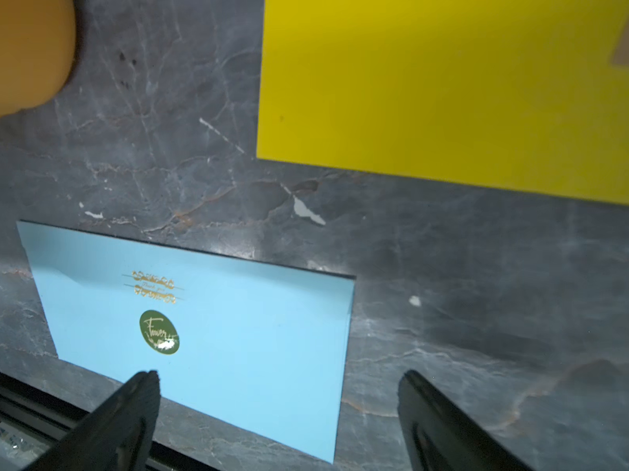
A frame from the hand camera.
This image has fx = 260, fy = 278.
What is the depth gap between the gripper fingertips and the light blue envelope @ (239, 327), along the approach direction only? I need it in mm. 44
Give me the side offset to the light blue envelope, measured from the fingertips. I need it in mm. left by 22
